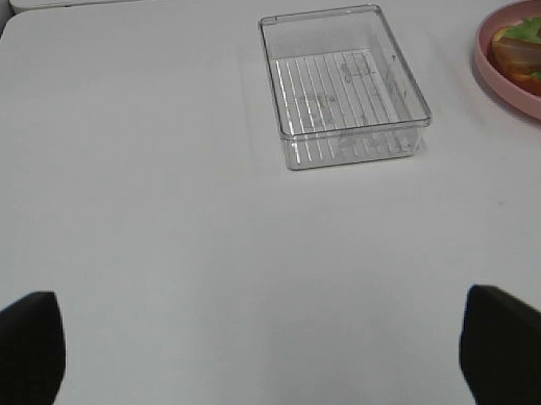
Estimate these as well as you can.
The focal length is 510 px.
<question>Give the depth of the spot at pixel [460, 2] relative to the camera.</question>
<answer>Roughly 0.646 meters.</answer>
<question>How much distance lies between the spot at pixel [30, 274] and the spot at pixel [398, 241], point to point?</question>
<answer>Roughly 0.302 meters.</answer>
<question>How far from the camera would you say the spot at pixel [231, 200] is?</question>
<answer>Roughly 0.461 meters.</answer>
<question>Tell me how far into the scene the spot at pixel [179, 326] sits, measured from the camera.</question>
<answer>Roughly 0.386 meters.</answer>
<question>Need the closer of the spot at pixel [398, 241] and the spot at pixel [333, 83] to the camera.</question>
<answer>The spot at pixel [398, 241].</answer>
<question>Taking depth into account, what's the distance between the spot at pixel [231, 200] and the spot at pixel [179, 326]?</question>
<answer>Roughly 0.125 meters.</answer>
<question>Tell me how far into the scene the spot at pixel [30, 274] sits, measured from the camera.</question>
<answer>Roughly 0.419 meters.</answer>
